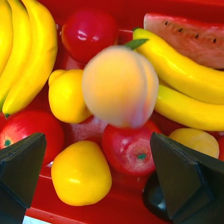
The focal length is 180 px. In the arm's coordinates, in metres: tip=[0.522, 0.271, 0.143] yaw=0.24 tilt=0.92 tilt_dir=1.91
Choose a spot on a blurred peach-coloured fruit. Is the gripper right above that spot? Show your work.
Blurred peach-coloured fruit: pixel (120, 86)
Going straight down, the gripper lands at: (103, 129)
Gap right in the picture ≈ 0.021 m
Gap up in the picture ≈ 0.043 m
Picture right, in the arm's axes = (cos(yaw), sin(yaw)) = (cos(0.24), sin(0.24)) = (0.971, 0.238)
Picture up, in the arm's axes = (-sin(yaw), cos(yaw)) = (-0.238, 0.971)
Move = gap right · picture right + gap up · picture up = 0.021 · (0.971, 0.238) + 0.043 · (-0.238, 0.971) = (0.010, 0.047) m
Goal = tip + move = (0.522, 0.271) + (0.010, 0.047) = (0.532, 0.318) m
Length of the move = √(0.010² + 0.047²) = 0.048 m
Lined up (within 0.02 m)? 0.048 ≥ 0.02, so no
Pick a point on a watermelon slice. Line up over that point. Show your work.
Watermelon slice: pixel (201, 39)
Going straight down, the gripper lands at: (103, 129)
Gap right in the picture ≈ 0.120 m
Gap up in the picture ≈ 0.110 m
Picture right, in the arm's axes = (cos(yaw), sin(yaw)) = (cos(0.24), sin(0.24)) = (0.971, 0.238)
Picture up, in the arm's axes = (-sin(yaw), cos(yaw)) = (-0.238, 0.971)
Move = gap right · picture right + gap up · picture up = 0.120 · (0.971, 0.238) + 0.110 · (-0.238, 0.971) = (0.090, 0.135) m
Goal = tip + move = (0.522, 0.271) + (0.090, 0.135) = (0.612, 0.406) m
Length of the move = √(0.090² + 0.135²) = 0.162 m
Lined up before the move (within 0.02 m)? 0.162 ≥ 0.02, so no
